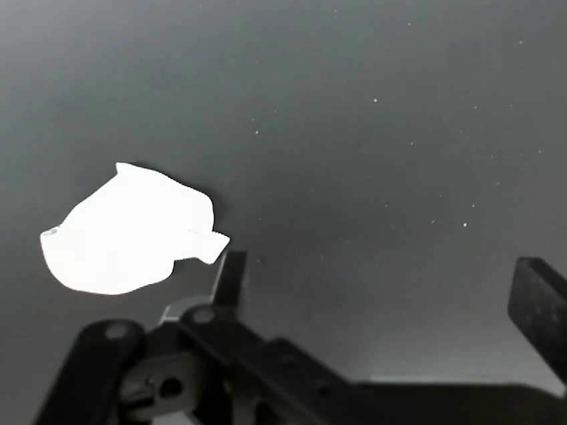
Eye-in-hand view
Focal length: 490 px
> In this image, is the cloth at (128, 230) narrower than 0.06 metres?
Nope.
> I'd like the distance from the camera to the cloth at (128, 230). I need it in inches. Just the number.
19.4
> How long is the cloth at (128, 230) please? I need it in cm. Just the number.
16.5
